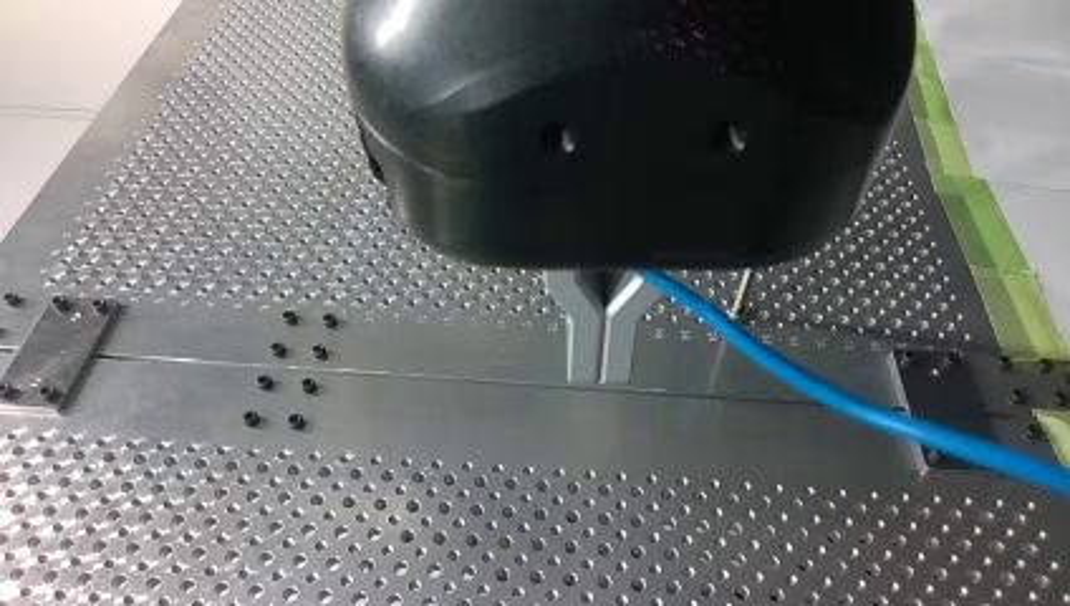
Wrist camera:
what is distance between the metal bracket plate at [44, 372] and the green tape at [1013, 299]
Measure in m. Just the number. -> 0.722
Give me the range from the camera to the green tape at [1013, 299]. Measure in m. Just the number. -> 0.606
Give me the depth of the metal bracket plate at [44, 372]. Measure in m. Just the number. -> 0.534
